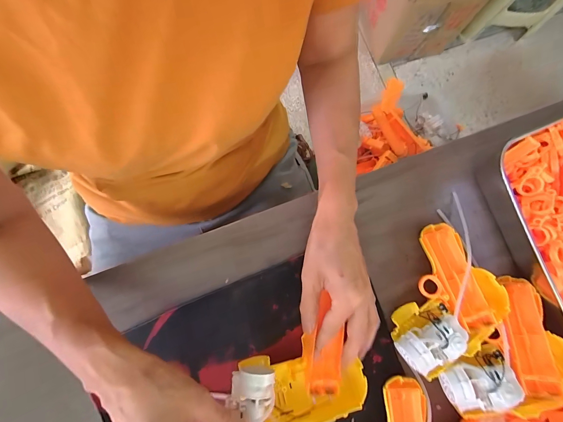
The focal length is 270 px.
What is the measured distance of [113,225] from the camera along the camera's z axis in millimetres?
413

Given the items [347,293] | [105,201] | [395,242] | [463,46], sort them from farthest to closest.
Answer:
1. [463,46]
2. [105,201]
3. [395,242]
4. [347,293]

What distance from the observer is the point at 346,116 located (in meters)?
0.291

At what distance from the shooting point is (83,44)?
0.142m

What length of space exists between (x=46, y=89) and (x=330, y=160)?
224 millimetres

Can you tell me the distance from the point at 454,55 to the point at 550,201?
1.292 metres

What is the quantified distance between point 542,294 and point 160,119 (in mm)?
426

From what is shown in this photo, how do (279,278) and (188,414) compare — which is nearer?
(188,414)

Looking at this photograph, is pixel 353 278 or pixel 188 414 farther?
pixel 353 278

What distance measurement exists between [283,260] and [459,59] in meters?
1.445

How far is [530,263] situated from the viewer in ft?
1.036

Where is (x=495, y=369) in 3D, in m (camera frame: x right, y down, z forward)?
(0.218, 0.161, 0.277)

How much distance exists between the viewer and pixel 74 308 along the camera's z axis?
0.725ft

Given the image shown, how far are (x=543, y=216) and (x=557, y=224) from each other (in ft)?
0.055

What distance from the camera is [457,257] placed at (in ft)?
1.016

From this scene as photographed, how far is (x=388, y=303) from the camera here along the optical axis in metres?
0.310

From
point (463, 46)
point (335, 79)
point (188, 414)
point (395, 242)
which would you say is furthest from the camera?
point (463, 46)

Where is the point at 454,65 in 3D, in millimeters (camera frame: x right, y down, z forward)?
(789, -665, 1243)

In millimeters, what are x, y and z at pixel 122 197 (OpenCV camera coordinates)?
(-201, -17, 345)

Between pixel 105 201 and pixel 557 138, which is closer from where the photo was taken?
pixel 557 138

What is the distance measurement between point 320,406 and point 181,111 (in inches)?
11.69

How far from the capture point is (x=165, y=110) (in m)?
0.202

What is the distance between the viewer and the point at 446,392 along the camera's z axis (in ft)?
0.949
